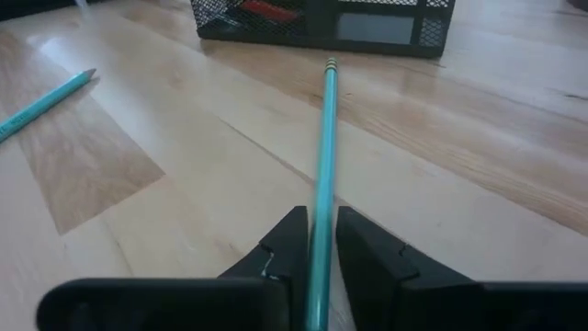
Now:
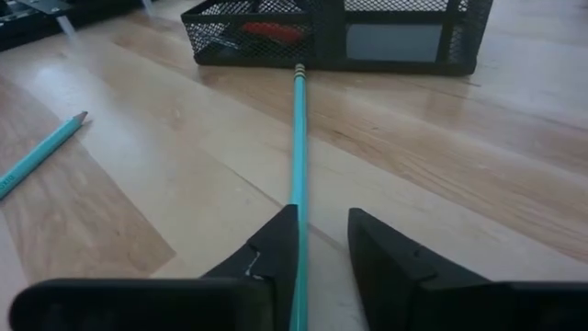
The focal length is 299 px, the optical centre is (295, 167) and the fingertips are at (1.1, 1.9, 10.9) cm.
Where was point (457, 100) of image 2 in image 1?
[428, 79]
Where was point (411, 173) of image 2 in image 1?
[373, 127]
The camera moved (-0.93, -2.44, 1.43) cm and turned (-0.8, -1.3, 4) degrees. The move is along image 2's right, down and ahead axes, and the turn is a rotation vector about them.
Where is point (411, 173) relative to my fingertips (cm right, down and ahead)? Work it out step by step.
In image 1: (373, 127)
Lens distortion: small
Corrected for the turn = (373, 127) rotated by (0.8, 1.3, -4) degrees = (377, 117)
Disparity in y = 117 - 173 = -56 px
Pixels from centre = 117 - 167 = -50 px
Depth = (focal length × move down - pixels from centre × move ahead) / disparity = (299 × (-2.44) - (-50) × 1.43) / (-56) = (-729.56 - (-71.5)) / (-56) = -658.06 / (-56) = 11.8 cm
Right of the camera = (x - centre x) × depth / focal length = (411 - 295) × 11.8 / 299 = 4.6 cm
Down from the camera = (y - centre y) × depth / focal length = (173 - 167) × 11.8 / 299 = 0.2 cm
Offset = (right, down, depth) - fingertips = (4.6, 0.2, 11.8) - (1.1, 1.9, 10.9) = (3.5, -1.7, 0.9) cm
Would closing now pinch that exact spot? maybe
